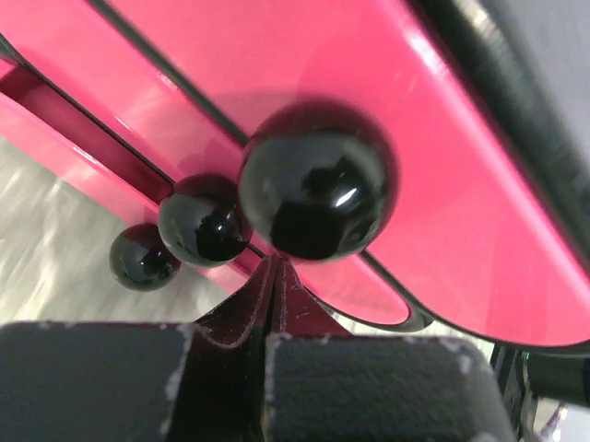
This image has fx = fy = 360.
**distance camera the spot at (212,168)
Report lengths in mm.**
131

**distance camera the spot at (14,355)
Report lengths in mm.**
32

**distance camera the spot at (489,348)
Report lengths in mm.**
376

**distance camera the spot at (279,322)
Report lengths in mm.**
81

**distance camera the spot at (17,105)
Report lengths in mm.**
128

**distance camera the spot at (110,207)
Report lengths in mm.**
170

